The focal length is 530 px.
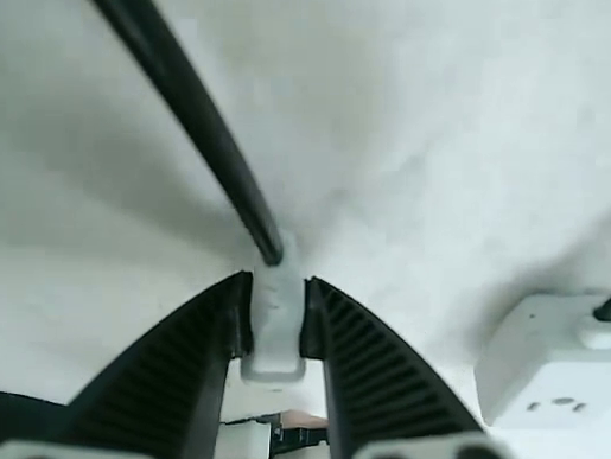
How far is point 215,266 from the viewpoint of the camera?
12.4cm

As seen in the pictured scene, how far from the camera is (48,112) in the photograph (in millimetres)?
86

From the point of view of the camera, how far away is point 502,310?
137mm

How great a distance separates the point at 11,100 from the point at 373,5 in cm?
5.8

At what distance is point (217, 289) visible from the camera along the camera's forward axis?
11.7cm

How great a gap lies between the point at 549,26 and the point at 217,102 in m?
0.048

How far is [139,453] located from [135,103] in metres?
0.054

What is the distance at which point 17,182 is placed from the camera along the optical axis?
0.101m

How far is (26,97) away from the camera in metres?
0.084

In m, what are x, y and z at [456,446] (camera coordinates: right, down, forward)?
(0.022, 0.032, 0.080)

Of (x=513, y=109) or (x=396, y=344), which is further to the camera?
(x=396, y=344)

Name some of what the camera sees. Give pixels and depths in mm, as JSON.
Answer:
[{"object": "white plug", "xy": [274, 340], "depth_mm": 117}, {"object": "outlet socket", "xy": [559, 358], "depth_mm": 119}]

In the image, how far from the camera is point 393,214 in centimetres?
10.5

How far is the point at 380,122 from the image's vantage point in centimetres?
8.5

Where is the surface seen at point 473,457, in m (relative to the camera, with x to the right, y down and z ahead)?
(0.024, 0.033, 0.078)

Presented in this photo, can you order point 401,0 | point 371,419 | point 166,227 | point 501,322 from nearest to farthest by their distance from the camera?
point 401,0, point 371,419, point 166,227, point 501,322

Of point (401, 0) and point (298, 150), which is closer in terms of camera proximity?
point (401, 0)

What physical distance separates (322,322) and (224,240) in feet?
0.089
